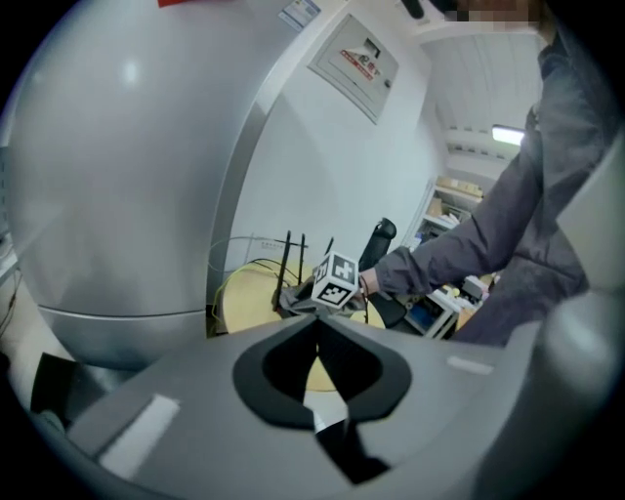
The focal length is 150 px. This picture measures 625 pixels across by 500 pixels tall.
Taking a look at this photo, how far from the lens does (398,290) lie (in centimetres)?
28.6

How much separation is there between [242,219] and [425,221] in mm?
2193

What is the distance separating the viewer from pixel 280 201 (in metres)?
0.627

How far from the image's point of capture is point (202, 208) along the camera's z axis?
23.5 cm

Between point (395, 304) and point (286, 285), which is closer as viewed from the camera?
point (286, 285)

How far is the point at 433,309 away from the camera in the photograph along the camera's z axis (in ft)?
5.676

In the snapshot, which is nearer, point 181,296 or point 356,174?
point 181,296

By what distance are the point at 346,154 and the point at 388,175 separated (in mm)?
376

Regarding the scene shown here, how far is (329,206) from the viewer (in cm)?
75.8

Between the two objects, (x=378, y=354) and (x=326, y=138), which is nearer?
(x=378, y=354)

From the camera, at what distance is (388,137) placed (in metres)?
0.719

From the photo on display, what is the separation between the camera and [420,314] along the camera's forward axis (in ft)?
5.773

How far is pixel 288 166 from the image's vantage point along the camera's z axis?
1.877 feet

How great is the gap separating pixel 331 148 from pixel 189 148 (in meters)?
0.609

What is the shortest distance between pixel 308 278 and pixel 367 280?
0.160 m

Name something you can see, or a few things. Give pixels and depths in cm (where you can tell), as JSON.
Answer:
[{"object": "router", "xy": [292, 297], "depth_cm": 37.8}, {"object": "large grey curved panel", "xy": [128, 165]}, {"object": "table", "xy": [246, 292], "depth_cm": 42.2}]

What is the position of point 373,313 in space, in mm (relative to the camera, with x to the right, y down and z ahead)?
(252, 282, 572)

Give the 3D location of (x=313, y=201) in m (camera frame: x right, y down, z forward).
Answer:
(-0.001, -0.227, 0.703)
